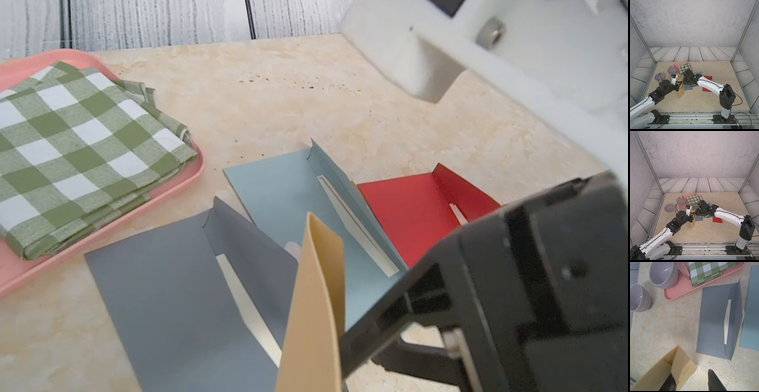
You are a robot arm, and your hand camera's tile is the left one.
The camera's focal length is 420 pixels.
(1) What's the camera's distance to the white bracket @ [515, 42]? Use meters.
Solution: ~0.111m
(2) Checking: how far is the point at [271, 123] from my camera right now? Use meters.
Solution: ~0.485m
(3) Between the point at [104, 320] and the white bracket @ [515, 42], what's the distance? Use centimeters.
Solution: ~30.1cm
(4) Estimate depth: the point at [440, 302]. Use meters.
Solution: ~0.113m
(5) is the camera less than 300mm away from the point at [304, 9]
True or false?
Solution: false
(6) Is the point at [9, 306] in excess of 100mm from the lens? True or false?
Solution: true
